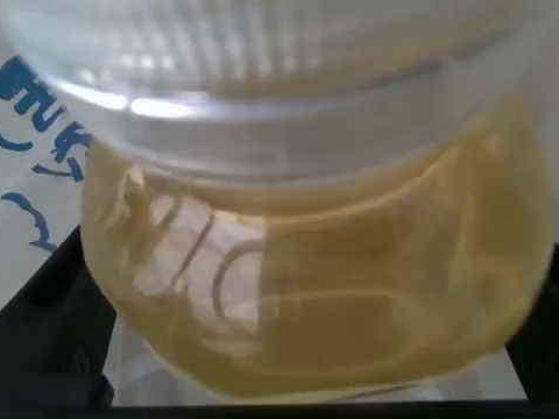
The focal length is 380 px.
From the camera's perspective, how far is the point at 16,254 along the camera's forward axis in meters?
0.145

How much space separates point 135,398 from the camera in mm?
160

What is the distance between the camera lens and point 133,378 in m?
0.164

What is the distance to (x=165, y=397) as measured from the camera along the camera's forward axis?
0.525 feet

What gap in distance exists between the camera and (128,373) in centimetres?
16.5

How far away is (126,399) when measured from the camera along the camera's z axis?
16.0 cm
